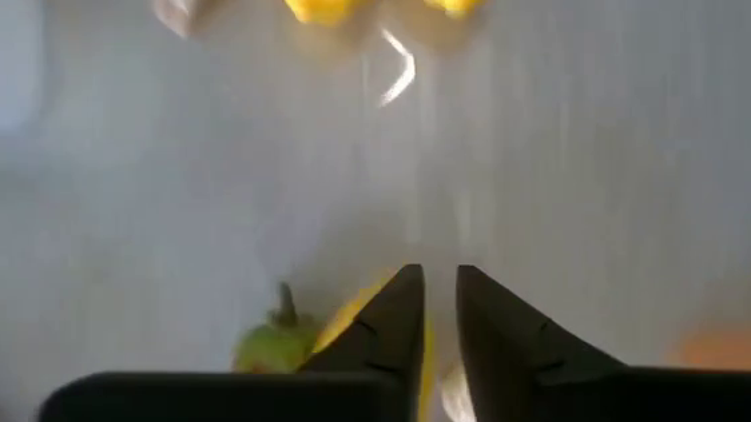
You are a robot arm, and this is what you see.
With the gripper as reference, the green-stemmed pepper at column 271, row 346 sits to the left.
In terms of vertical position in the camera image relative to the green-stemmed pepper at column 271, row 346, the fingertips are further up.
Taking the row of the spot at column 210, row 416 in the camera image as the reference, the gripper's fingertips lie above it.
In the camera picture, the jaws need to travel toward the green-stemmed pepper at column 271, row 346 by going down.
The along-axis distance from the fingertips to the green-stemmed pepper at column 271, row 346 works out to 3.6cm.
